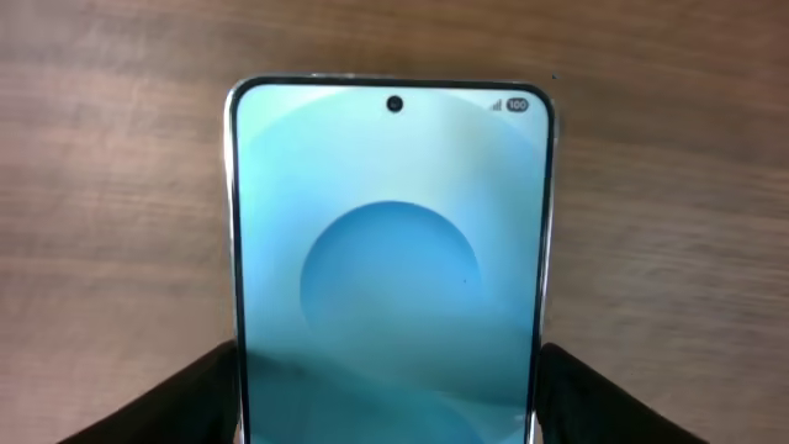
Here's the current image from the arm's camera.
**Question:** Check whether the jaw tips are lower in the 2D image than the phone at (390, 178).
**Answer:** Yes.

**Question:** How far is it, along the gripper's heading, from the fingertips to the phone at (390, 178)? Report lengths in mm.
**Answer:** About 6 mm.

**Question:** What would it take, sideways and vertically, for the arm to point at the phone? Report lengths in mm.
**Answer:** Left 0 mm, up 45 mm.

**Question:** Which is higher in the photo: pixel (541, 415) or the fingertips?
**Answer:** The fingertips.

